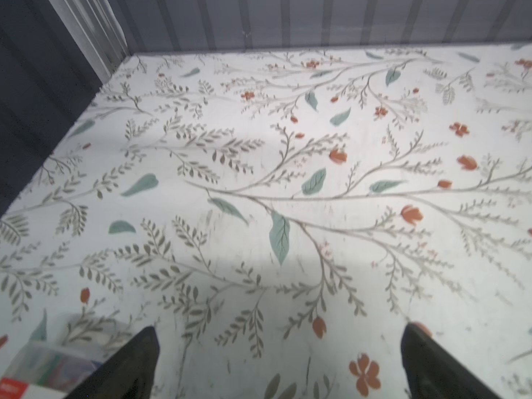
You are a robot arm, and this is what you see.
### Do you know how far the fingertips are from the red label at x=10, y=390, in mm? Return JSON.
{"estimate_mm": 132}

